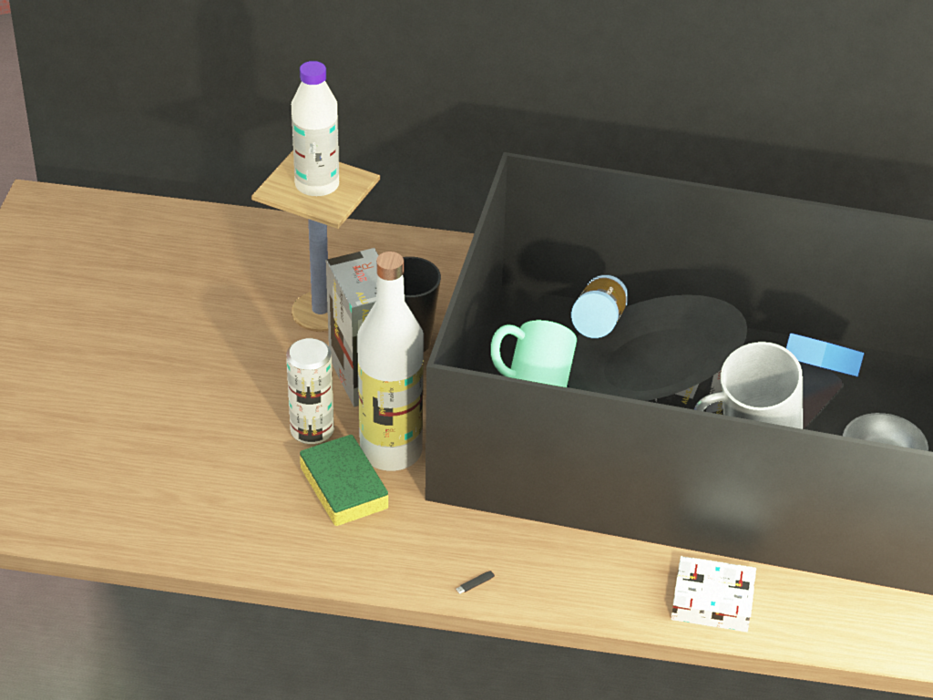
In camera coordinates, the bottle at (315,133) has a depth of 8 ft.
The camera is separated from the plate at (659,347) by 8 ft.
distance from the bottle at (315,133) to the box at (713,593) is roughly 2 ft
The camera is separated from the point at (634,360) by 8 ft.
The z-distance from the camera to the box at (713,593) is 8 ft.
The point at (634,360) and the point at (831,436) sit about 1 ft from each other.
